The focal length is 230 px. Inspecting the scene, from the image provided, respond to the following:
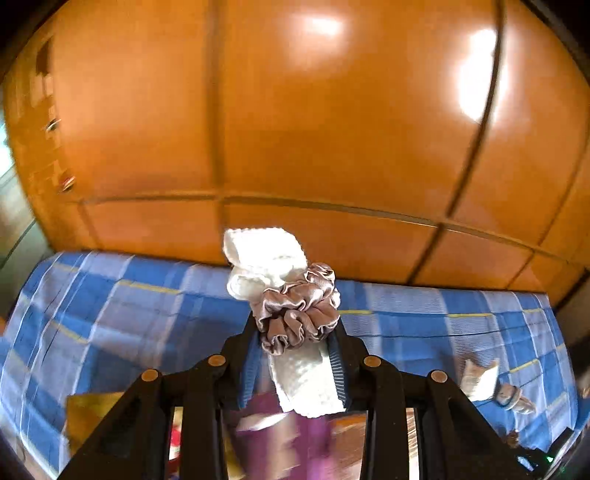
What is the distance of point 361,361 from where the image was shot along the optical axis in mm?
77

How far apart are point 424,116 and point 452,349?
0.394 m

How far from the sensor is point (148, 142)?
0.259 meters

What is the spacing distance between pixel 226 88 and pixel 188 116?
6.6 centimetres

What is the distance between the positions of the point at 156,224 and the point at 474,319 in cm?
69.6

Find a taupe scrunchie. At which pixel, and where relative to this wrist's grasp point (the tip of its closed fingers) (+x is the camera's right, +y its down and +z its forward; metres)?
(301, 310), offset (0.004, -0.010, -0.027)

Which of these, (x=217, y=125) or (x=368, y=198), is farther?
(x=368, y=198)

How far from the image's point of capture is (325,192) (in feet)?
1.036

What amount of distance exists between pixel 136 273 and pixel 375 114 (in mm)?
510

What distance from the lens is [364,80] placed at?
19.7 cm

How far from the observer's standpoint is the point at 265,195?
0.325m

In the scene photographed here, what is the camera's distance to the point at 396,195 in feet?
1.009

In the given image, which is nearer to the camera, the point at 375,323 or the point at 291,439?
the point at 291,439

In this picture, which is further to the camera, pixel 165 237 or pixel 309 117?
pixel 165 237

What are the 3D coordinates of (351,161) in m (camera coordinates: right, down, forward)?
(0.078, -0.130, 0.278)

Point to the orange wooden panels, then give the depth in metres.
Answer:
[295,129], 0.253 metres

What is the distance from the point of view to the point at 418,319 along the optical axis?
0.371 meters

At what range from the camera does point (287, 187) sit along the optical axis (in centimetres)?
31.5

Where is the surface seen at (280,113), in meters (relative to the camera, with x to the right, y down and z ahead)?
(-0.016, -0.177, 0.237)

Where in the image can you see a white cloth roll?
(295, 362)
